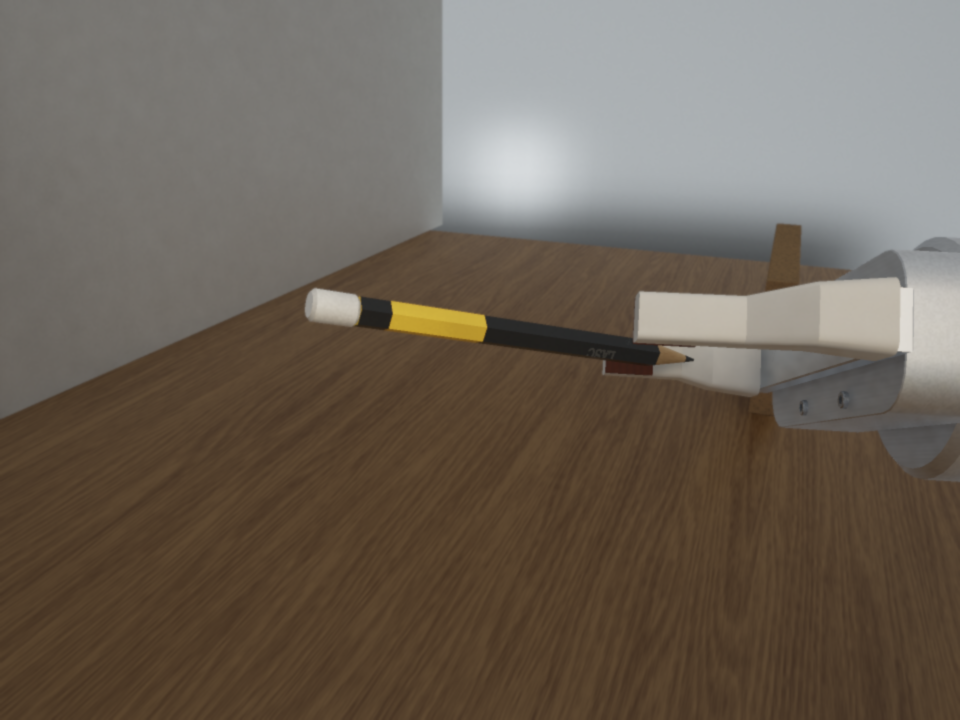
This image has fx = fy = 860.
### If I'm looking through this camera, how far away is the pencil at <480, 329> (centimeters)? Leave out the unit.
25

### How much further from the lens than point <935, 243> is point <521, 589> (centimeters)? Leave out the unit.
154

### how far is the pencil at <480, 329> from point <126, 527> in real life
Use centimeters. Leave out the unit.
196

### Point <327, 274> and point <825, 334>: which one is nearer to the camera?
point <825, 334>

### Given point <126, 527> and point <799, 414>, return the one closer to the camera.
point <799, 414>

### Depth estimate for point <656, 514>, please. Use centimeters. Leave out the unit.
208

### How far apart are point <825, 334> and point <521, 589> in real space, point to point (centimeters)? Leave out the unit.
167

